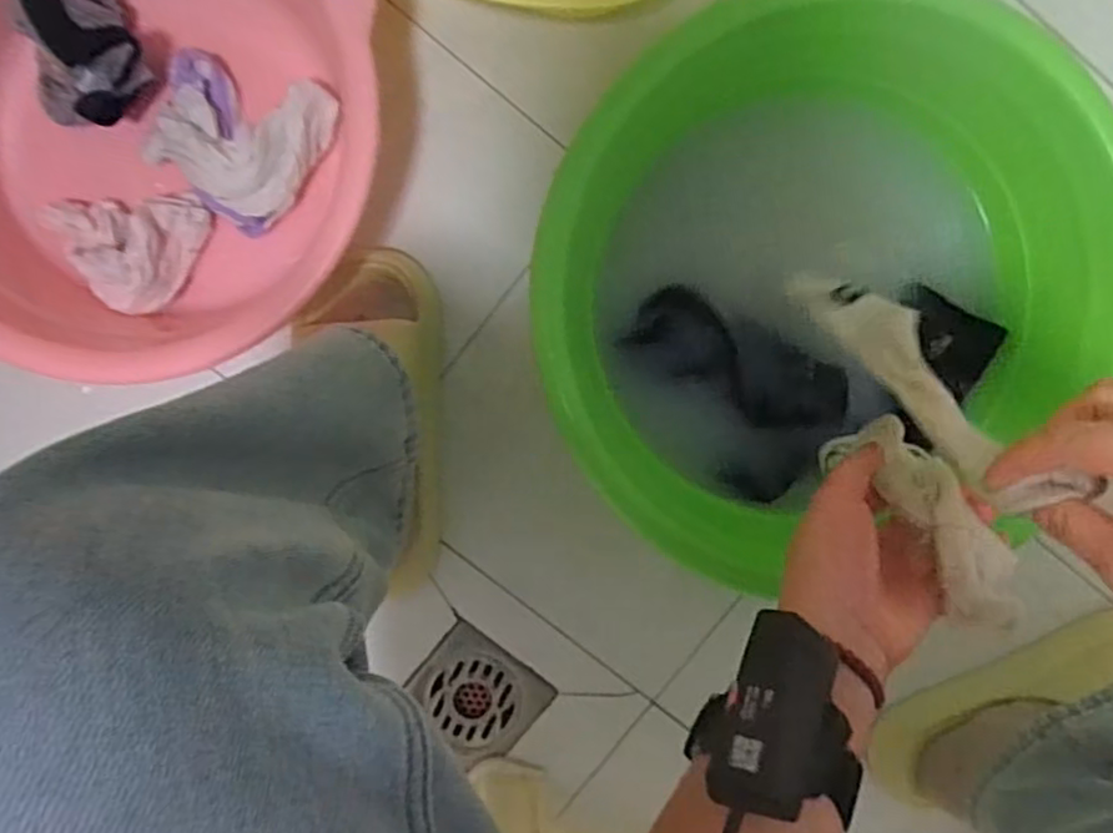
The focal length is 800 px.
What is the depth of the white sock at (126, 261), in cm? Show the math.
Edge pixels: (41, 221), (213, 221)
Real span ≈ 12.4 cm
Span in pixels = 213 − 41 = 172 px
Distance = focal length × real span / span in pixels = 800 × 12.4 / 172 = 57.7 cm
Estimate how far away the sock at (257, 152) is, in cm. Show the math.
Edge pixels: (158, 103), (325, 156)
Real span ≈ 12.4 cm
Span in pixels = √((325 − 158)² + (156 − 103)²) = 175 px
Distance = focal length × real span / span in pixels = 800 × 12.4 / 175 = 56.7 cm
